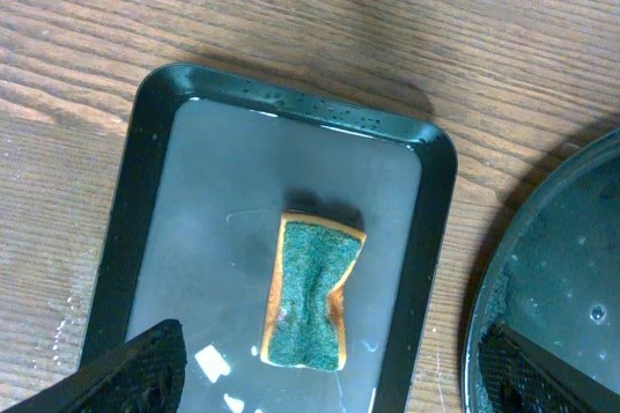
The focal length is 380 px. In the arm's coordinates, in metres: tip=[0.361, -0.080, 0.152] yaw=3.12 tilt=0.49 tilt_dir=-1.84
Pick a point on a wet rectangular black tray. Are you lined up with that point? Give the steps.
Wet rectangular black tray: pixel (134, 198)
Spot straight below the gripper: (302, 268)
Error right in the image ≈ -0.101 m
Error up in the image ≈ 0.041 m
Image right, in the arm's axes = (cos(yaw), sin(yaw)) = (cos(3.12), sin(3.12)) = (-1.000, 0.022)
Image up, in the arm's axes = (-sin(yaw), cos(yaw)) = (-0.022, -1.000)
Move = error right * image right + error up * image up = -0.101 * (-1.000, 0.022) + 0.041 * (-0.022, -1.000) = (0.100, -0.043) m
Goal = tip + move = (0.361, -0.080) + (0.100, -0.043) = (0.461, -0.123) m
Length of the move = sqrt(0.100^2 + (-0.043)^2) = 0.109 m
Lined up (within 0.02 m)? 0.109 >= 0.02, so no
